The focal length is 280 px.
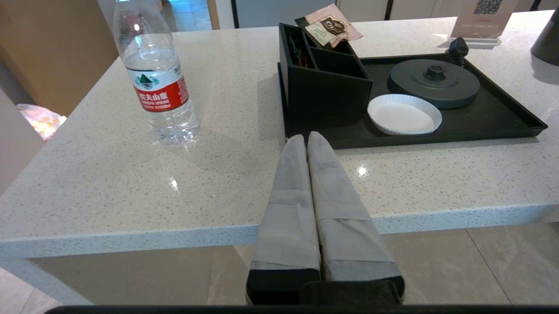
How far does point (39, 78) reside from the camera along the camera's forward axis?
5.745 feet

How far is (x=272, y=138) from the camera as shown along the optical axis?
41.4 centimetres

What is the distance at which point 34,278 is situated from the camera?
0.371 metres

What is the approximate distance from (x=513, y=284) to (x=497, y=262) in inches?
3.69

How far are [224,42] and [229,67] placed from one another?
14.1cm

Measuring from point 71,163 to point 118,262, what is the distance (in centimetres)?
20.7

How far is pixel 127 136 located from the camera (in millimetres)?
433

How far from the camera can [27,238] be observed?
314 mm

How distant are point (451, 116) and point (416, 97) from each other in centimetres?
5.9

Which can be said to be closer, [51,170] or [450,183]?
[450,183]

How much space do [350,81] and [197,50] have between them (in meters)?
0.416

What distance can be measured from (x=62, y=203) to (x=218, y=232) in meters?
0.203

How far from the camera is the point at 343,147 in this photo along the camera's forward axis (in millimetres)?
386

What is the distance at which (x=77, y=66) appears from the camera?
6.882ft

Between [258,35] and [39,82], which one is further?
[39,82]

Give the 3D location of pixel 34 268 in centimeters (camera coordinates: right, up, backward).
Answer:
(-31.1, -13.7, -35.6)

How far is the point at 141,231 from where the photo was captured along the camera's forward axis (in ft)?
1.024

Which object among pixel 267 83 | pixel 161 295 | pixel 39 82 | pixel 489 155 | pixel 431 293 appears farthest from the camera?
pixel 39 82

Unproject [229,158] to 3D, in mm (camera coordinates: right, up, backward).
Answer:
(-69, 2, -386)

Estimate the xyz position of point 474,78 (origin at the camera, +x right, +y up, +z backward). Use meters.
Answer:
(0.326, 0.138, -0.481)

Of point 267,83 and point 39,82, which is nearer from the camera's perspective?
point 267,83

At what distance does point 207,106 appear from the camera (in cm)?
48.4

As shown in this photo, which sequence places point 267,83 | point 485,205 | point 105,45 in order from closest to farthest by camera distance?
point 485,205, point 267,83, point 105,45
